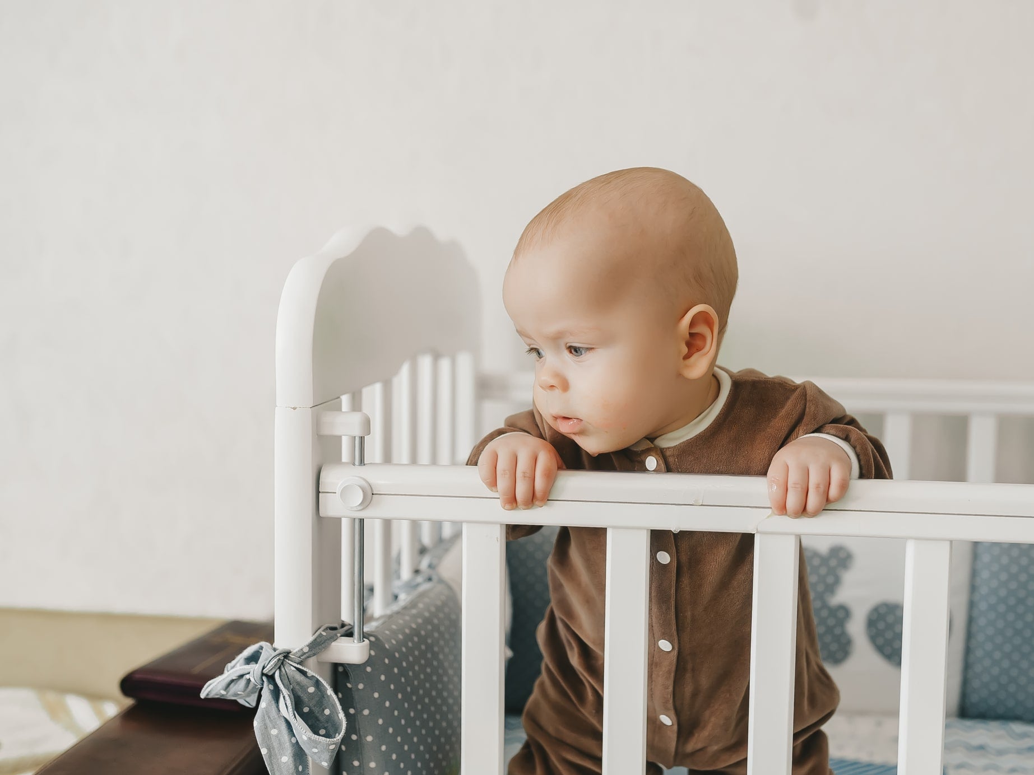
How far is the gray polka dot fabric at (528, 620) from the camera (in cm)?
119.1
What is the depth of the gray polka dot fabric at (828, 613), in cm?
119.6
